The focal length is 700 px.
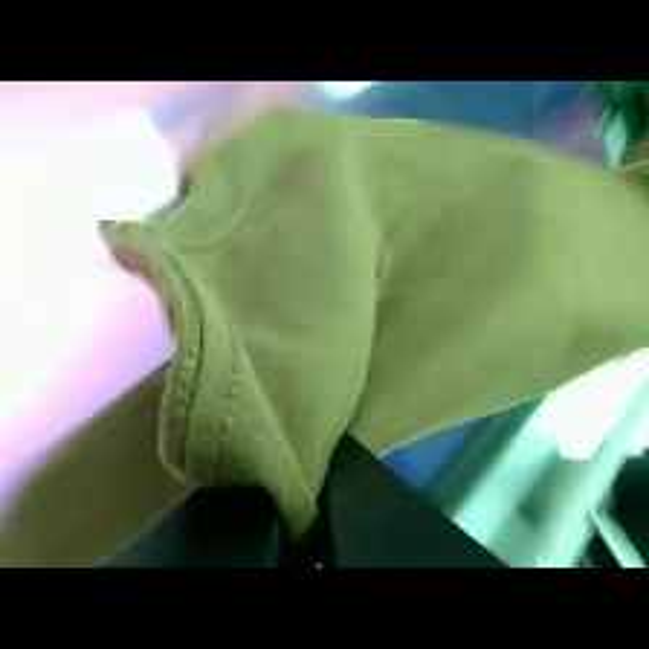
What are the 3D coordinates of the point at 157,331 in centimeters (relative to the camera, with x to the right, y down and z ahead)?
(-10.5, -0.3, 50.8)

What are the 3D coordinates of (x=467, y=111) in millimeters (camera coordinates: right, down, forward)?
(167, -227, 704)

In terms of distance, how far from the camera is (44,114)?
0.491m

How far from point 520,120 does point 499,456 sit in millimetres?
357

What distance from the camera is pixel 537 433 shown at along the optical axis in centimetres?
70.4

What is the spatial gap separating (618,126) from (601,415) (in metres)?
0.324

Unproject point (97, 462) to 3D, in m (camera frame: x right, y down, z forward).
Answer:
(-0.140, 0.086, 0.473)

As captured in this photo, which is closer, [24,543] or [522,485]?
[24,543]

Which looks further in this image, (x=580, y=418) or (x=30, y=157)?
(x=580, y=418)

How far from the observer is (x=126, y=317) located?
49.8 centimetres

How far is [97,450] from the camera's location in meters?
0.475

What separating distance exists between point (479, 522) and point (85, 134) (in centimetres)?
47.8

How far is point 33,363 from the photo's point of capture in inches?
18.23

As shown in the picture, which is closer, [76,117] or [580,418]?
[76,117]

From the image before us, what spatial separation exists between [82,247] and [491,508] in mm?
437

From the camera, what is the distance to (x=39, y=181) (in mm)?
482

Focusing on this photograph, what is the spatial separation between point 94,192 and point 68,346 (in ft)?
0.370

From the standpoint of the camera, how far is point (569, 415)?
73.3cm

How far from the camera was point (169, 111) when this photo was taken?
0.540 metres

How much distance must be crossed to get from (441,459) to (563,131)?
40.3cm

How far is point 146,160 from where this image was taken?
52.4 centimetres
